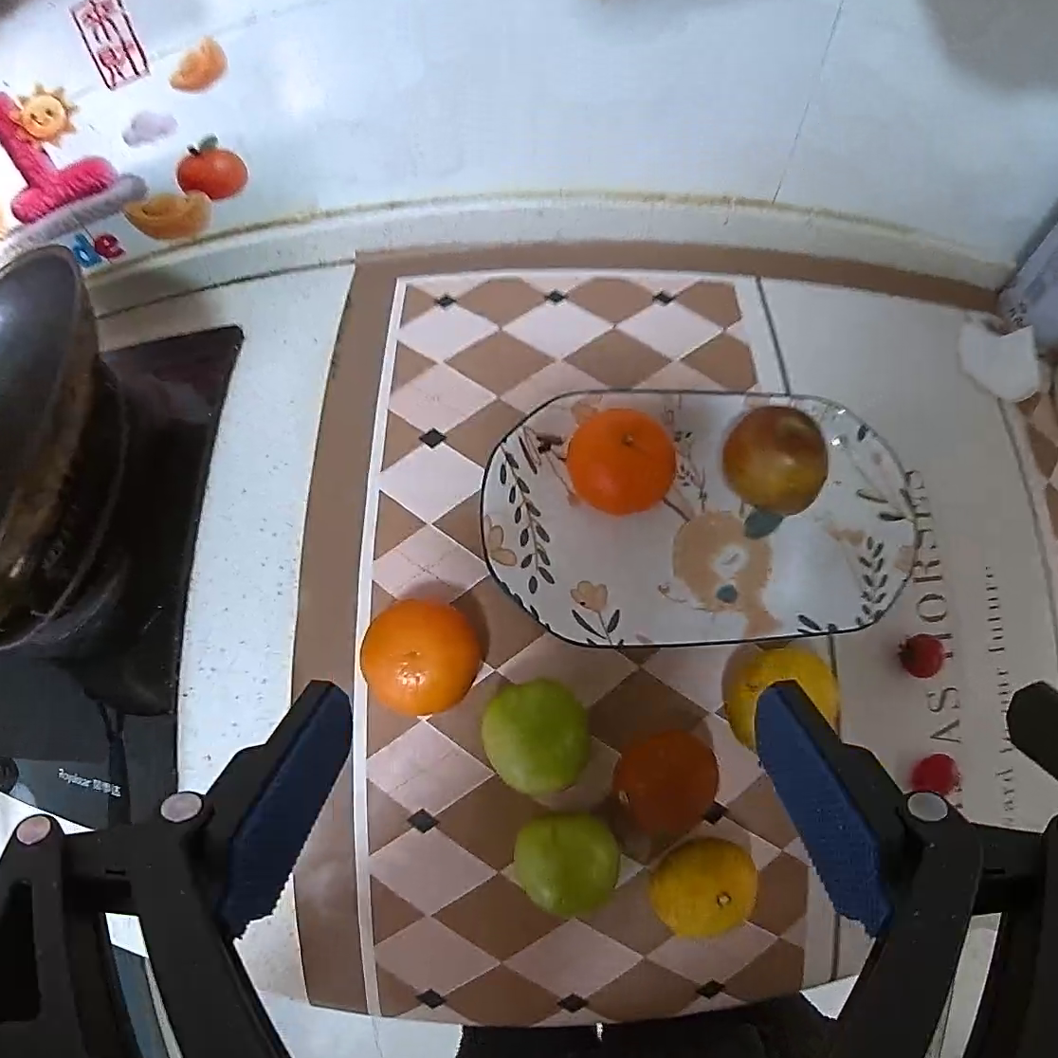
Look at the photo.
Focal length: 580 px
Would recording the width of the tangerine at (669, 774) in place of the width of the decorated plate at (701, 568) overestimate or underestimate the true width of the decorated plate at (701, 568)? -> underestimate
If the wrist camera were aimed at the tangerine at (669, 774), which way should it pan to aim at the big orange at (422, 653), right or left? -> left
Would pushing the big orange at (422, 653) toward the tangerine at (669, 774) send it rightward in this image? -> yes
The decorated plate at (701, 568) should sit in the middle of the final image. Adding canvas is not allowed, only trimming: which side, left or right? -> left
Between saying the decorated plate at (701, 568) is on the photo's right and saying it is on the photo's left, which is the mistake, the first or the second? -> the second
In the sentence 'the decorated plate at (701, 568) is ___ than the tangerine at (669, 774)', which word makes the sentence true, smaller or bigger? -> bigger
